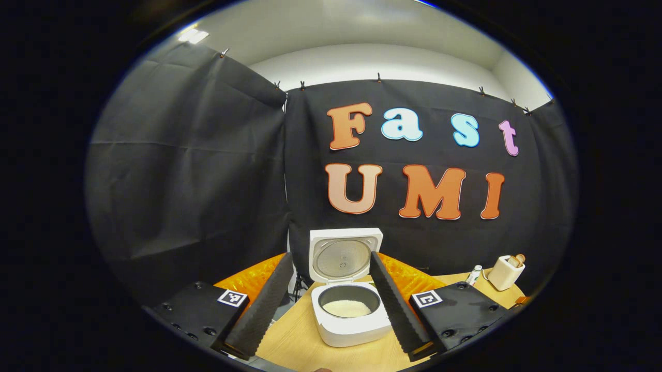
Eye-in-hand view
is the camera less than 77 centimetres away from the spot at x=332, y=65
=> No.
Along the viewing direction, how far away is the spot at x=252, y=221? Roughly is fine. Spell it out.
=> Seventy-eight centimetres.
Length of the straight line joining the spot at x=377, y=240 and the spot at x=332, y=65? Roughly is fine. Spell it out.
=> One hundred thirty-eight centimetres.
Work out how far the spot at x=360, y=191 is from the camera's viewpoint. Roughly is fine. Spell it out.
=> Ninety centimetres.
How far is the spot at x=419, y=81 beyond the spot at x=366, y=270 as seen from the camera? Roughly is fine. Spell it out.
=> Twenty-six centimetres.
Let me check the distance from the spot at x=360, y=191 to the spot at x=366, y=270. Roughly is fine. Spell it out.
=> Fifty-one centimetres.
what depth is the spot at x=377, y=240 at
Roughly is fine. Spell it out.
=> Forty-seven centimetres.
